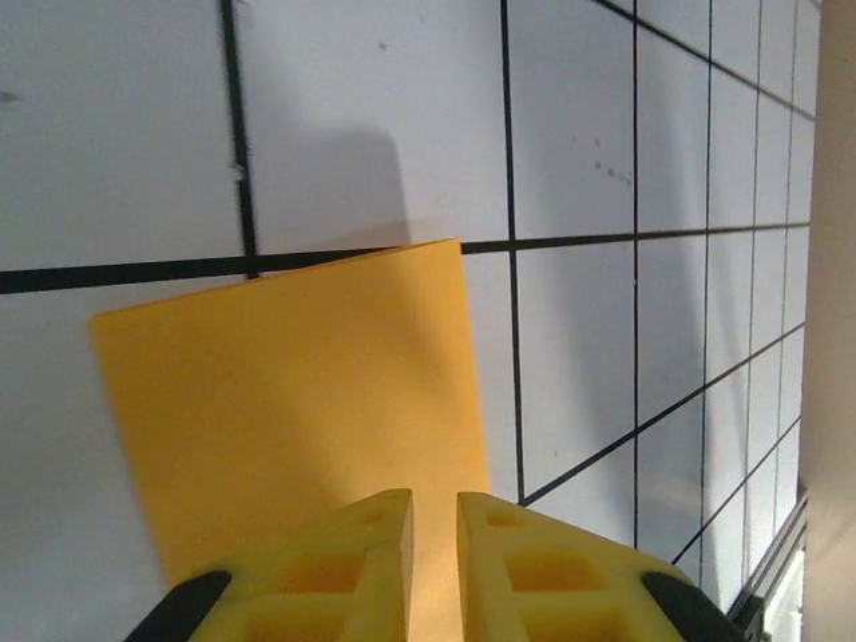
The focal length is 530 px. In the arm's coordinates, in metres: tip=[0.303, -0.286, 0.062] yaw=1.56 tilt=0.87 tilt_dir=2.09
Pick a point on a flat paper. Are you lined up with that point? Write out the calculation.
Flat paper: pixel (294, 403)
Going straight down, the gripper lands at: (282, 454)
Offset right in the picture ≈ 0.004 m
Offset up in the picture ≈ 0.012 m
Picture right, in the arm's axes = (cos(yaw), sin(yaw)) = (cos(1.56), sin(1.56)) = (0.011, 1.000)
Picture up, in the arm's axes = (-sin(yaw), cos(yaw)) = (-1.000, 0.011)
Move = offset right × picture right + offset up × picture up = 0.004 × (0.011, 1.000) + 0.012 × (-1.000, 0.011) = (-0.012, 0.004) m
Goal = tip + move = (0.303, -0.286) + (-0.012, 0.004) = (0.291, -0.282) m
Length of the move = √((-0.012)² + 0.004²) = 0.013 m
Lined up (within 0.02 m)? 0.013 < 0.02, so yes
